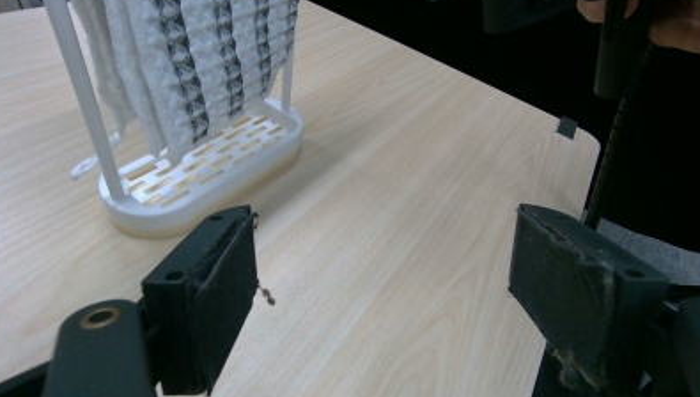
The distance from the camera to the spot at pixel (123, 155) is 0.299 metres.
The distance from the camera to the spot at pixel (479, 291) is 0.274 metres.
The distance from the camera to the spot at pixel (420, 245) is 0.293 metres.
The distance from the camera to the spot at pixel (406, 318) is 0.248 metres.
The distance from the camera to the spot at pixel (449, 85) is 0.490 metres.
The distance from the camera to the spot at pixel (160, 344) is 0.065 metres.
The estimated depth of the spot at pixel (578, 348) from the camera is 0.071 metres.
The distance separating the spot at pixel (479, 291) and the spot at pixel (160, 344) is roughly 0.248 metres.
